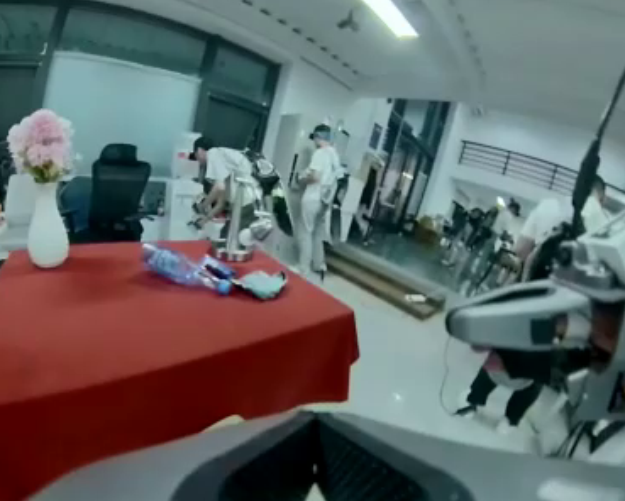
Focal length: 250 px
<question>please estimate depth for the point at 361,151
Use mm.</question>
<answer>4419 mm</answer>
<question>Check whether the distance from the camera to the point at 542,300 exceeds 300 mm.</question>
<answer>nope</answer>
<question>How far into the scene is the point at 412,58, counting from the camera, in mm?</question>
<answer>2797 mm</answer>
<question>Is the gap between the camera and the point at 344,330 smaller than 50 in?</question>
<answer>yep</answer>
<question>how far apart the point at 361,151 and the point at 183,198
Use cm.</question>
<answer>320.4 cm</answer>
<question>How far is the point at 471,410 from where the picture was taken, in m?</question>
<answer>1.247 m</answer>
